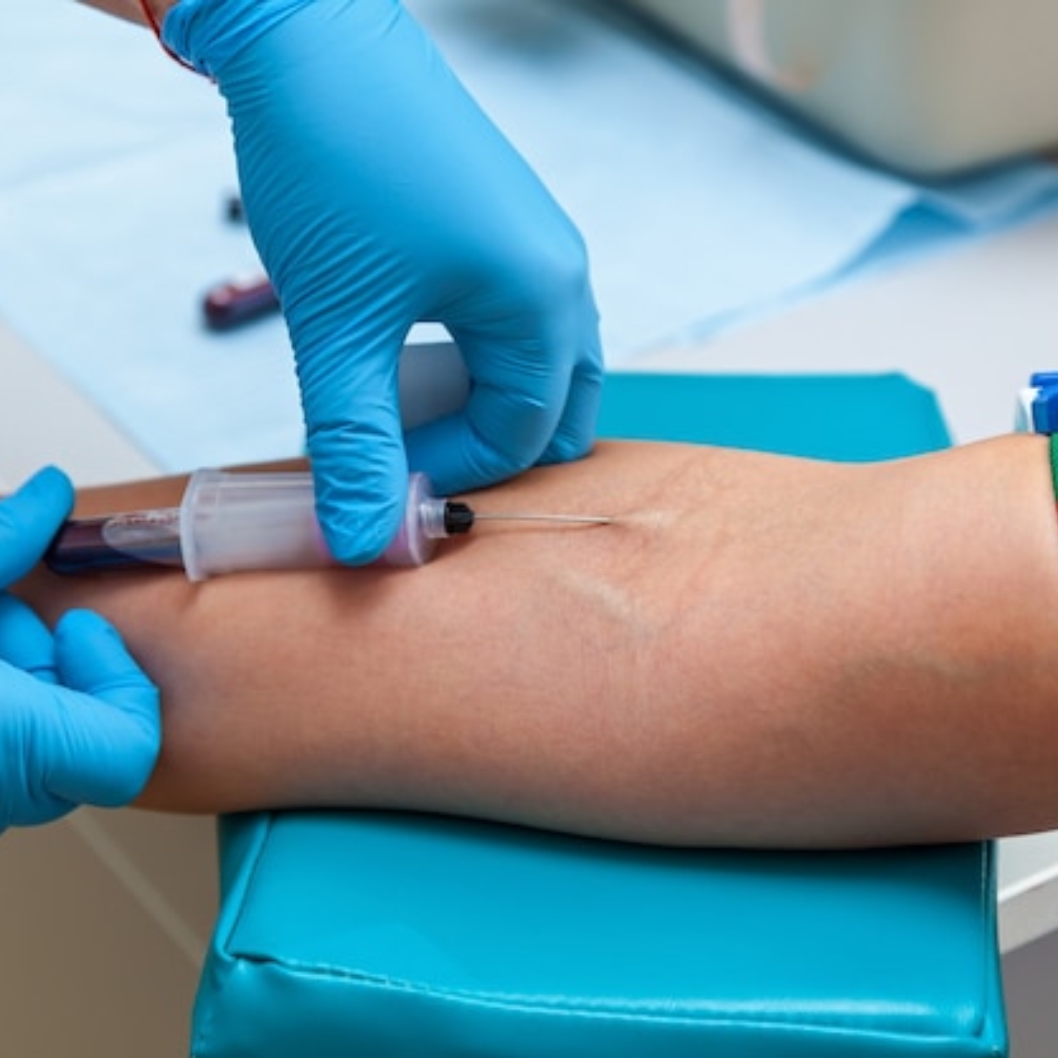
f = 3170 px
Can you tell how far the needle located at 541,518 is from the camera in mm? 752
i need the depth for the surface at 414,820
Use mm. 720
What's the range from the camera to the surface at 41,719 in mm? 729
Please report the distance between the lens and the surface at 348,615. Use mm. 746
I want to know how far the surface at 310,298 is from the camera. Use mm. 761
